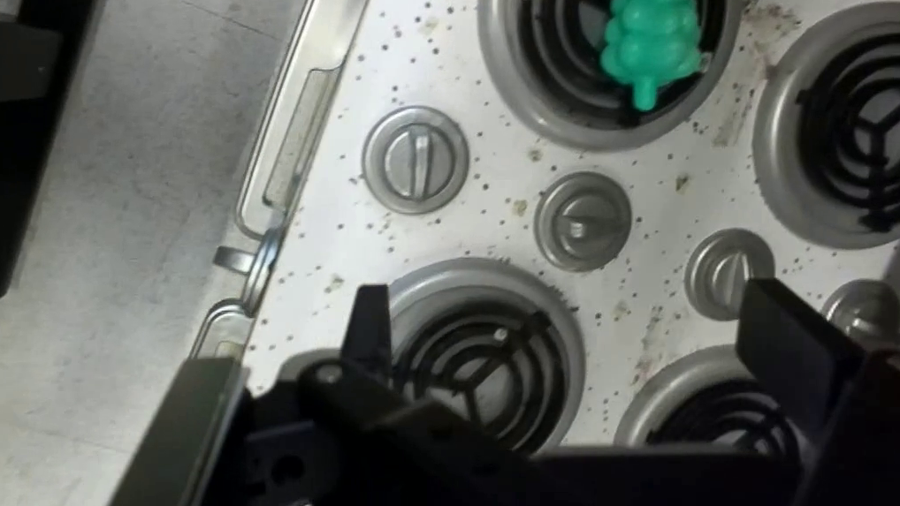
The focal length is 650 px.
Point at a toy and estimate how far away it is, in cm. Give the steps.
Position in the image: (655, 14)
Edges: (607, 20), (698, 7)
Size in pixels = sqrt((698 - 607)^2 + (20 - 7)^2) = 92 px
True size ≈ 4.0 cm
Distance = focal length * true size / size in pixels = 650 * 4.0 / 92 = 28.3 cm
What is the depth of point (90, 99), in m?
0.806
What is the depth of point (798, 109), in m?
0.350
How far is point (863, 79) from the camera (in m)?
0.348
